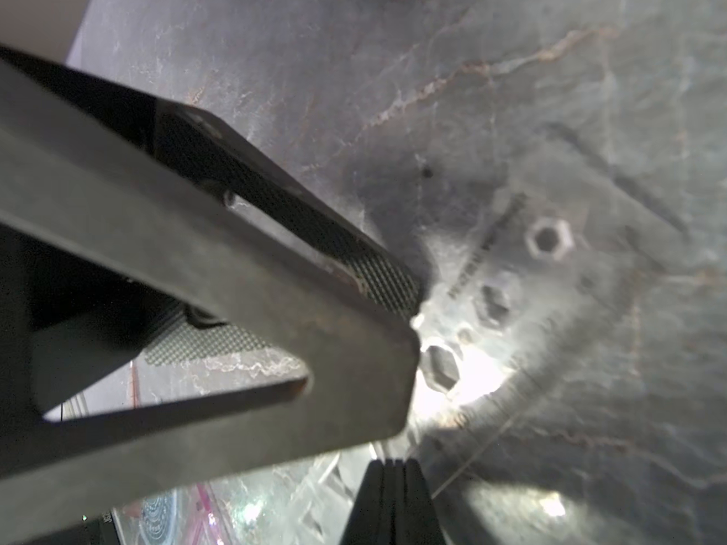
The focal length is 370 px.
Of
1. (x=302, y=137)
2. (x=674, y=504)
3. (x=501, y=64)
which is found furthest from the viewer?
(x=302, y=137)

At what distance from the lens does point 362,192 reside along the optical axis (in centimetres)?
11.5

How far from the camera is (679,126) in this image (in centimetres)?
5.9

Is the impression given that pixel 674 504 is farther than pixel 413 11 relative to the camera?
No

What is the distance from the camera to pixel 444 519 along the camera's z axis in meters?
0.093

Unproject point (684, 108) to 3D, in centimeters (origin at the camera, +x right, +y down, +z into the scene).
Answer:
(5.4, -2.5, 5.8)

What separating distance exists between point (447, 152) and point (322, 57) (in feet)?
0.212

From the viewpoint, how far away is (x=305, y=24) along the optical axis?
136mm

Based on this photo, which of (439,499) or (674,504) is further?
(439,499)

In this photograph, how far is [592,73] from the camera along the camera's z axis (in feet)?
0.224

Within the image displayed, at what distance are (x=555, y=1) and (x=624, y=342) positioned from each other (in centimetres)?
6.4

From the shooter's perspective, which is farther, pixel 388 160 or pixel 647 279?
pixel 388 160

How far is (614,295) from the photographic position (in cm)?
6.6

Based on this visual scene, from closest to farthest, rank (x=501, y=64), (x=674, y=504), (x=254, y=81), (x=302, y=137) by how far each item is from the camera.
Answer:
(x=674, y=504) < (x=501, y=64) < (x=302, y=137) < (x=254, y=81)

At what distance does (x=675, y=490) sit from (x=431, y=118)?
8.8cm

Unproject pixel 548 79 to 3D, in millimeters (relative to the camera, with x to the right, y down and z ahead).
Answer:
(38, -37, 74)

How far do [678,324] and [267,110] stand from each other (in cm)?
15.1

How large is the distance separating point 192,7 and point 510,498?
266 mm

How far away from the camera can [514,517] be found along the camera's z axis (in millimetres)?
80

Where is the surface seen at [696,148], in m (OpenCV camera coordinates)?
(0.055, -0.019, 0.057)

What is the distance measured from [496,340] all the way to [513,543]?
42mm

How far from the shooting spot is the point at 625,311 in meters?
0.065

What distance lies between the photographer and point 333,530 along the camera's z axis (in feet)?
0.409
